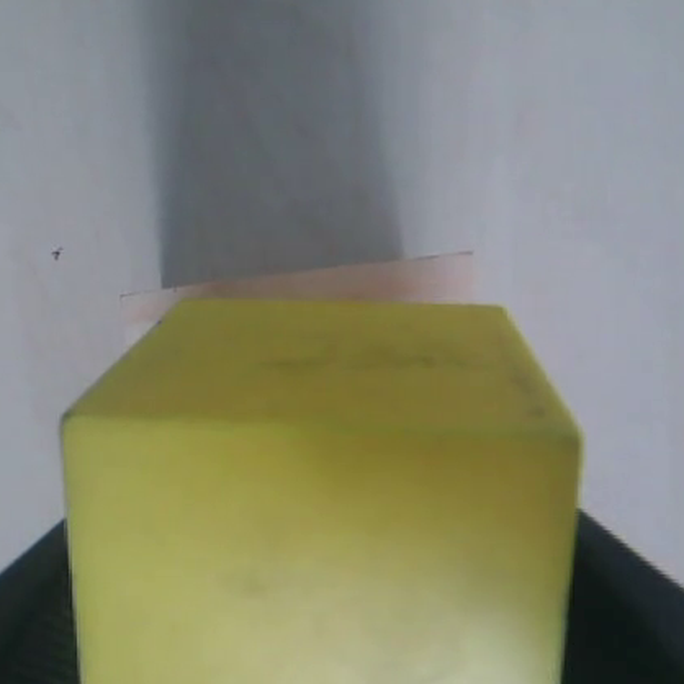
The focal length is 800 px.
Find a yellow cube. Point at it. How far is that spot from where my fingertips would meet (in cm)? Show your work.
Where the fingertips would meet: pixel (319, 567), depth ≈ 12.0 cm
Yellow cube: pixel (372, 442), depth ≈ 7.9 cm
Ahead = object depth - fingertip depth = 7.9 - 12.0 = -4.1 cm
Right of the fingertips ≈ 0.5 cm
Down from the fingertips ≈ -2.4 cm
Straight-line distance = sqrt(ahead^2 + right^2 + down^2) = sqrt((-4.1)^2 + 0.5^2 + (-2.4)^2) = 4.8 cm
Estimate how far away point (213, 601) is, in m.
0.083
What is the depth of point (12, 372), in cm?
25.4
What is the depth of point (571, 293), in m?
0.266
